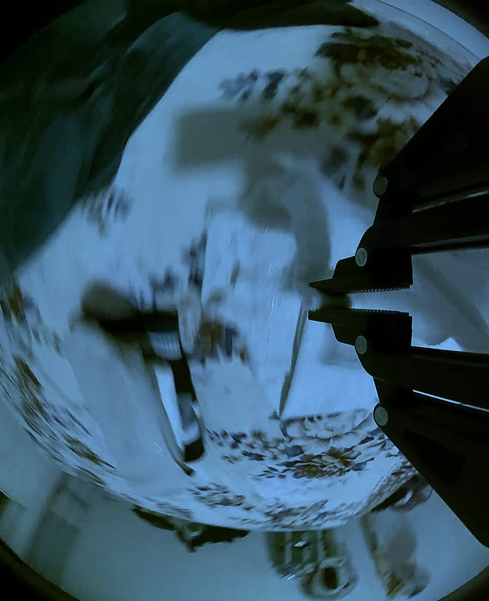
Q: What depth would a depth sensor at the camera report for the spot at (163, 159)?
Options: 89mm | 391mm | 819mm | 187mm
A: 187mm
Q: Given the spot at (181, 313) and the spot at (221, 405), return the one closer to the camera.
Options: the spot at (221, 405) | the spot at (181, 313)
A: the spot at (181, 313)
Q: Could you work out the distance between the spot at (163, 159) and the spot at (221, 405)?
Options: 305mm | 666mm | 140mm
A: 305mm
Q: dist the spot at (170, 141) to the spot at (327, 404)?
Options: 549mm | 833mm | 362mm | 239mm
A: 362mm
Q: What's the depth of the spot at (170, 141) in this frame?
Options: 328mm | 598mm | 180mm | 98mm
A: 180mm
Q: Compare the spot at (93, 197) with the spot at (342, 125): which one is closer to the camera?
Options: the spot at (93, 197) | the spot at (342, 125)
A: the spot at (342, 125)
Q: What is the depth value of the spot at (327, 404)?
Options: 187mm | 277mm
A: 277mm
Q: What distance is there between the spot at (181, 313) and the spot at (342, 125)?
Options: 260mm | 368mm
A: 260mm
